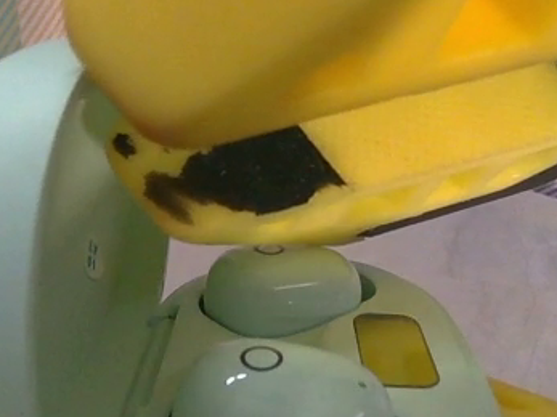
(1) Along the viewing direction, how far away is the spot at pixel (x=228, y=388)?
[1] 4.0 cm
[2] 6.1 cm
Solution: [2] 6.1 cm
(2) distance camera the spot at pixel (x=305, y=77)
[1] 4.0 cm
[2] 2.2 cm
[3] 1.2 cm
Solution: [1] 4.0 cm
(3) What's the distance from my viewpoint to the spot at pixel (x=195, y=334)?
[1] 13.1 cm
[2] 8.1 cm
Solution: [2] 8.1 cm
(4) nearer the camera? the spot at pixel (x=456, y=194) or the spot at pixel (x=138, y=106)
[1] the spot at pixel (x=456, y=194)
[2] the spot at pixel (x=138, y=106)
Solution: [2] the spot at pixel (x=138, y=106)
(5) Compute the depth of the spot at pixel (x=426, y=361) in camera coordinates.
[1] 7.4 cm
[2] 15.6 cm
Solution: [1] 7.4 cm
